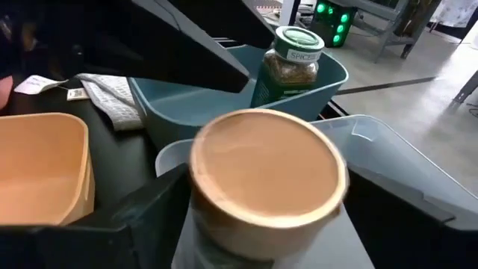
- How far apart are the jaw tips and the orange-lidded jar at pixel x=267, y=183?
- approx. 2.2 cm
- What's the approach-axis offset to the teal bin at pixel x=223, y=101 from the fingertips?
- approx. 21.2 cm
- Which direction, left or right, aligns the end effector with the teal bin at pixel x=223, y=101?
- left
